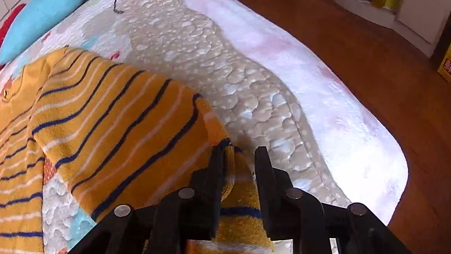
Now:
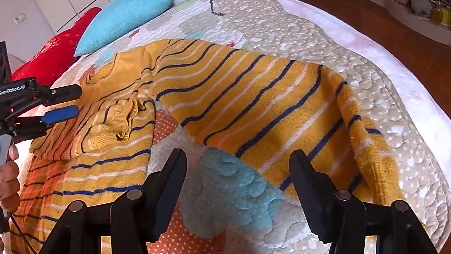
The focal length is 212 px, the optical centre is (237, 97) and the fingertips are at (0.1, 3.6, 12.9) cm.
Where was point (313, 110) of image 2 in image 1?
[185, 156]
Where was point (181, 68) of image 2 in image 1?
[61, 92]
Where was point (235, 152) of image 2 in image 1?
[91, 212]
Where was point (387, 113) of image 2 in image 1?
[288, 160]
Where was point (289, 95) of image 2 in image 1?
[159, 132]
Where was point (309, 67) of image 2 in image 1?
[185, 91]
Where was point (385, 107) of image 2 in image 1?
[286, 151]
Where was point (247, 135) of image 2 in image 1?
[107, 190]
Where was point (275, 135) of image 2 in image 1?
[136, 192]
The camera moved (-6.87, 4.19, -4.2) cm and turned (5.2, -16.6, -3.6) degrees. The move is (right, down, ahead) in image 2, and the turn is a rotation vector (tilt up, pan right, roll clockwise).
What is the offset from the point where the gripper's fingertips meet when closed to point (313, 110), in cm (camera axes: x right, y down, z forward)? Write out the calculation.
In image 1: (185, 156)
Lens distortion: too large to triangulate
Depth ≈ 17.9 cm
Right of the camera ≈ 6.8 cm
Down from the camera ≈ 1.2 cm
Offset = (right, down, depth) - fingertips = (6.8, 1.2, 17.9) - (0.1, 3.6, 12.9) = (6.7, -2.4, 5.0) cm
Is that point where the fingertips would close? no
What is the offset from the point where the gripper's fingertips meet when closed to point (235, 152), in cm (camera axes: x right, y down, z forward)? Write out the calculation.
In image 1: (91, 212)
Lens distortion: too large to triangulate
Depth ≈ 18.0 cm
Right of the camera = (x - centre x) × depth / focal length = (235 - 237) × 18.0 / 212 = -0.2 cm
Down from the camera = (y - centre y) × depth / focal length = (152 - 97) × 18.0 / 212 = 4.7 cm
Offset = (right, down, depth) - fingertips = (-0.2, 4.7, 18.0) - (0.1, 3.6, 12.9) = (-0.3, 1.1, 5.1) cm
Is that point where the fingertips would close? no
